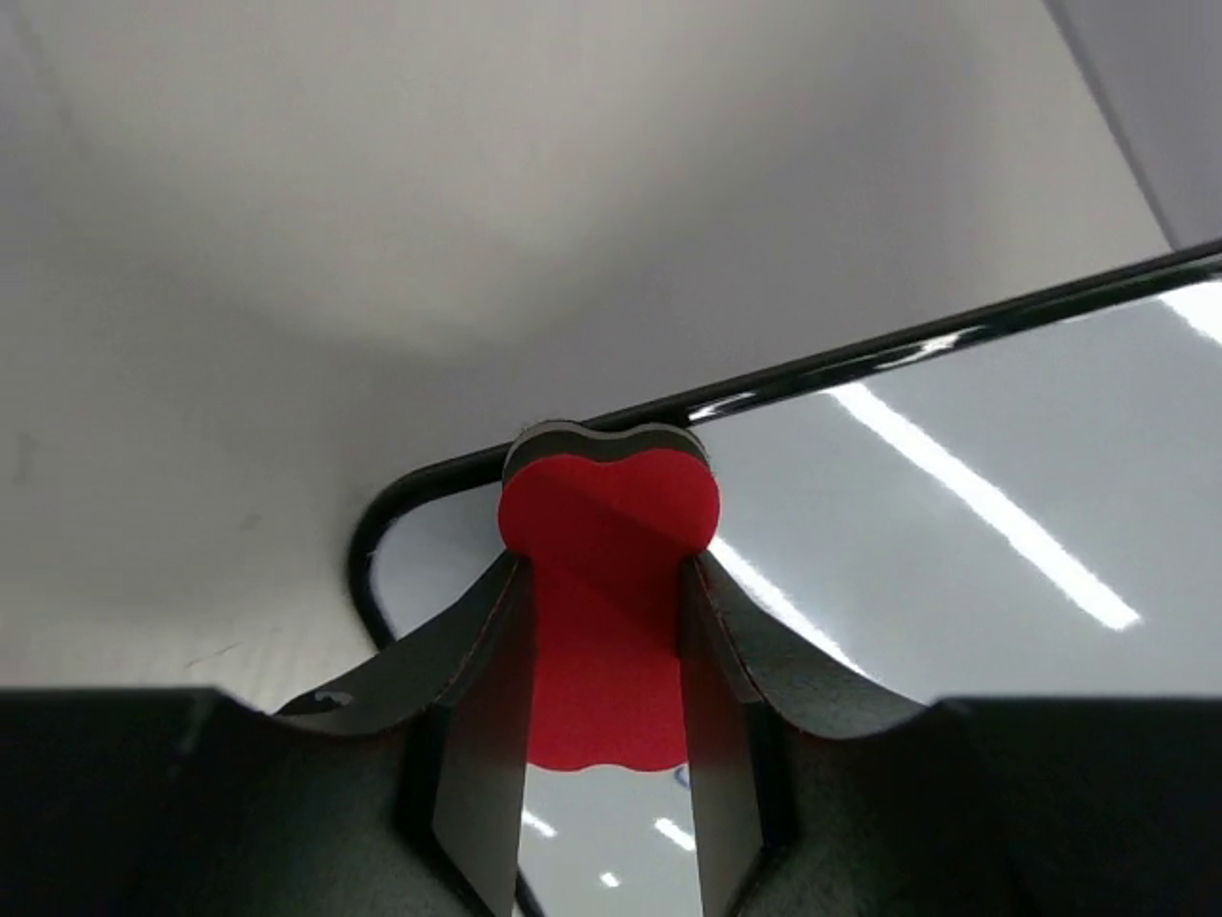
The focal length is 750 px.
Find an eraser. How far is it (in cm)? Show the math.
Position in the image: (608, 574)
Opposite edges: (603, 764), (610, 433)
Span in the image = √((610 - 603)² + (764 - 433)²) = 331 px
Real span ≈ 5.9 cm
Distance = focal length × real span / span in the image = 750 × 5.9 / 331 = 13.4 cm
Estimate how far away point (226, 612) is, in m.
0.14
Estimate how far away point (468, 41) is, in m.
0.14
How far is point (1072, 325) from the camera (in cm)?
14.3
